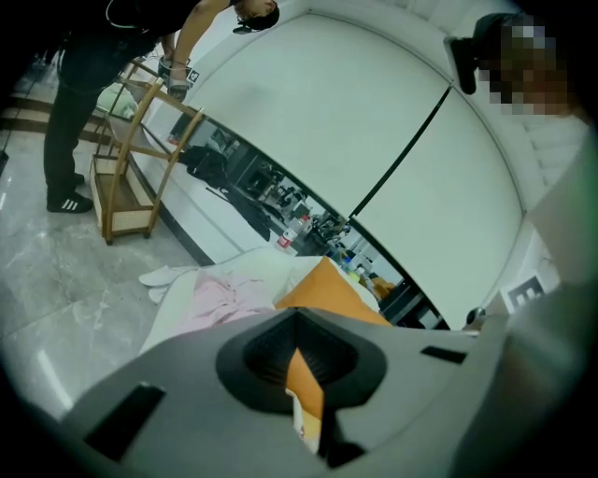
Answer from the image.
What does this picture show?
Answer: A fisheye view from a gripper shows a pink cloth and an orange item on a pale surface, with a person leaning over a wooden rack near large pale blinds.
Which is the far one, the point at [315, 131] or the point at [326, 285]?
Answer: the point at [315, 131]
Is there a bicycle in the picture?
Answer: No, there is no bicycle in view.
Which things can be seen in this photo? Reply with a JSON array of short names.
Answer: ["person in dark clothes", "wooden rack", "pink cloth", "orange object", "white shoes", "window blinds", "tiled floor", "gripper"]
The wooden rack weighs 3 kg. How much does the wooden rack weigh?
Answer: 3 kg
